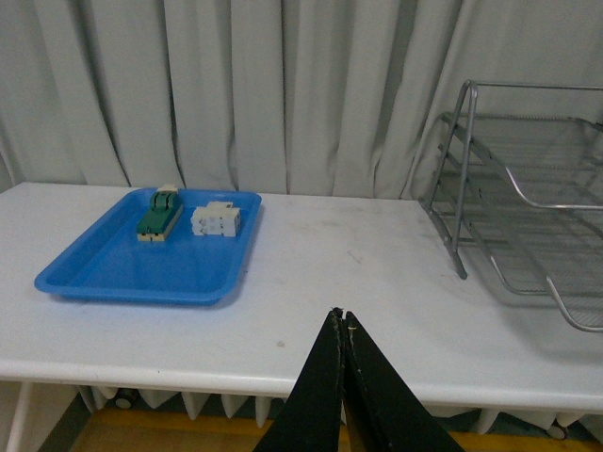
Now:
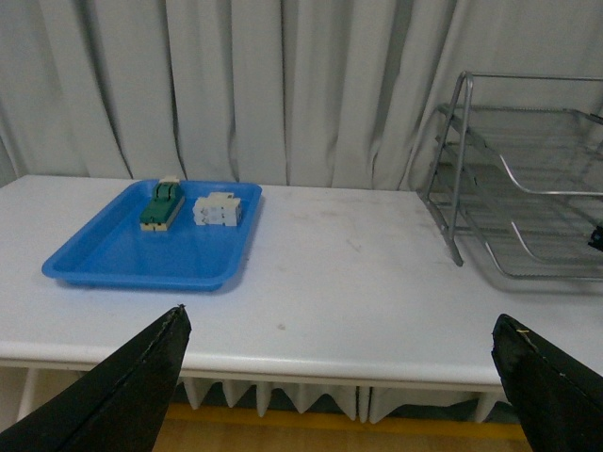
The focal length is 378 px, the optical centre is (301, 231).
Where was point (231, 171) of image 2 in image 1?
[230, 180]
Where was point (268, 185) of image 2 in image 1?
[268, 193]
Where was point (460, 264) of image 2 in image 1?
[464, 277]
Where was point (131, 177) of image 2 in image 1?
[129, 185]
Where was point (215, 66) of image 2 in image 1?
[214, 74]
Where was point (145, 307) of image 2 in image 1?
[140, 322]
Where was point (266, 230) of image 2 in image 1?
[265, 240]
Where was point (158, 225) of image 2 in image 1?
[155, 235]
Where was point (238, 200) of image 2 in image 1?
[237, 209]
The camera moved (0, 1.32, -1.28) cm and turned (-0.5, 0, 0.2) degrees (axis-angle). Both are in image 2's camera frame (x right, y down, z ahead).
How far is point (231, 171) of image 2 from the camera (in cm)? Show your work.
In image 1: (230, 180)
Lens distortion: small
With the camera's turn undone = (230, 180) rotated by (0.5, 0, -0.2) degrees = (230, 177)
Parallax in y = 177 - 171 = 6 px, too small to triangulate
Depth ≈ 74.6 cm
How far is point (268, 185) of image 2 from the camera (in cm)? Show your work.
In image 1: (268, 193)
Lens distortion: small
With the camera's turn undone = (268, 193) rotated by (0.5, 0, -0.2) degrees = (268, 190)
Parallax in y = 190 - 185 = 5 px, too small to triangulate
Depth ≈ 76.7 cm
